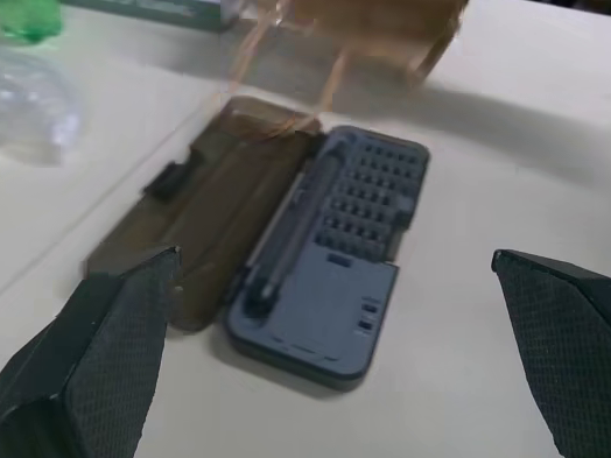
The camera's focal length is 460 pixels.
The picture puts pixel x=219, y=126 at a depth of 36.3 centimetres.
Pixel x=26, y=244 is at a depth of 28.3 centimetres.
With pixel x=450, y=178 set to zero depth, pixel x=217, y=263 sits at -7.4 centimetres.
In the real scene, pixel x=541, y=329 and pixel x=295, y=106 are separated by 34.4 centimetres, point to point.
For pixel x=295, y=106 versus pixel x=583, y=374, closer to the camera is pixel x=583, y=374.
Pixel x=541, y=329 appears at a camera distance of 8.6 centimetres.
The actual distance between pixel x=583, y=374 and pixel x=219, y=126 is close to 32.8 centimetres.
